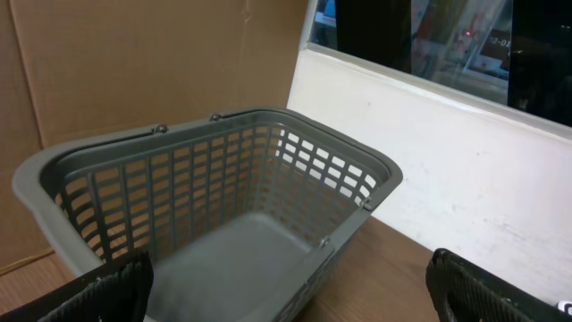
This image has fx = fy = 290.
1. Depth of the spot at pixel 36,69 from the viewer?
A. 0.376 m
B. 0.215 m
A
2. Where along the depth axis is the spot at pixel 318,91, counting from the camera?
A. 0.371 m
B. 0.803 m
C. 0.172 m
B
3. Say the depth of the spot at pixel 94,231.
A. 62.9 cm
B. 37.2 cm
B
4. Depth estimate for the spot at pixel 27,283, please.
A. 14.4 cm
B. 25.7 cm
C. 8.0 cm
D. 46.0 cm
D
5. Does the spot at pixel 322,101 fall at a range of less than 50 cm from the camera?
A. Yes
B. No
B
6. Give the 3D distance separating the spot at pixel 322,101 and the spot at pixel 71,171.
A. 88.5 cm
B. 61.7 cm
B
